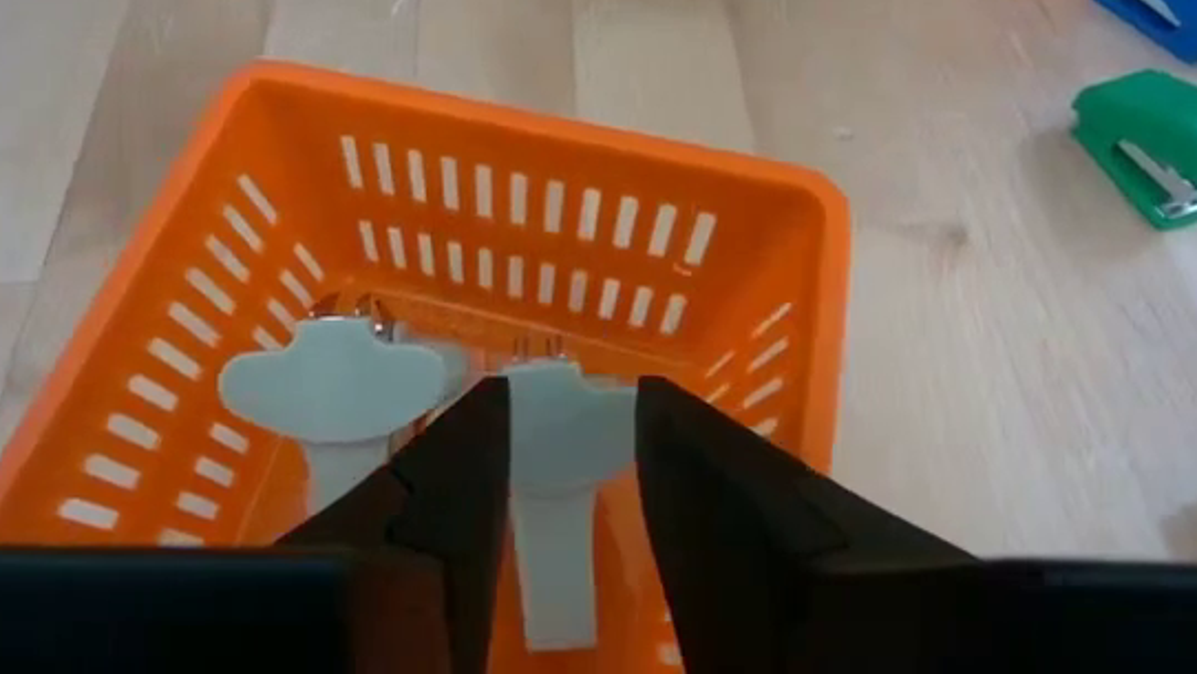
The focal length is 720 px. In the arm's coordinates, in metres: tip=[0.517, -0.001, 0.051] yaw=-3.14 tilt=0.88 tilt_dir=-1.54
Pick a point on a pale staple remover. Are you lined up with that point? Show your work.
Pale staple remover: pixel (553, 458)
Where the gripper would land, going straight down: (569, 408)
Error right in the image ≈ -0.003 m
Error up in the image ≈ -0.006 m
Image right, in the arm's axes = (cos(yaw), sin(yaw)) = (cos(-3.14), sin(-3.14)) = (-1.000, -0.002)
Image up, in the arm's axes = (-sin(yaw), cos(yaw)) = (0.002, -1.000)
Move = error right × image right + error up × image up = -0.003 × (-1.000, -0.002) + (-0.006) × (0.002, -1.000) = (0.003, 0.006) m
Goal = tip + move = (0.517, -0.001) + (0.003, 0.006) = (0.520, 0.005) m
Length of the move = √(0.003² + 0.006²) = 0.007 m
Lined up (within 0.02 m)? 0.007 < 0.02, so yes
